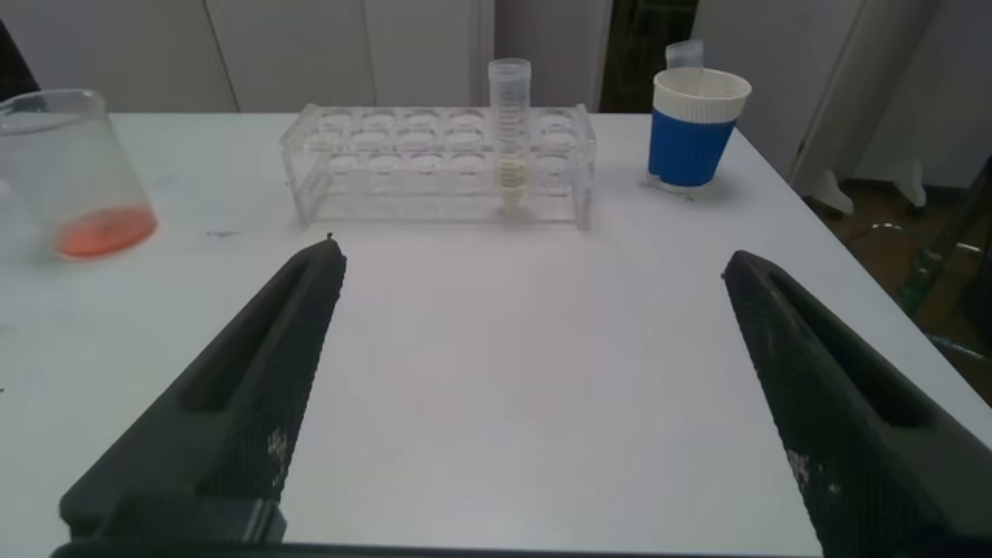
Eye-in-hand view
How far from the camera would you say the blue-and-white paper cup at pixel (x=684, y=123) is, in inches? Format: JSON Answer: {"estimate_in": 16.2}
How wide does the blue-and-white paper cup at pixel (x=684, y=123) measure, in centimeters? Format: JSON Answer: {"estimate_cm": 6.2}
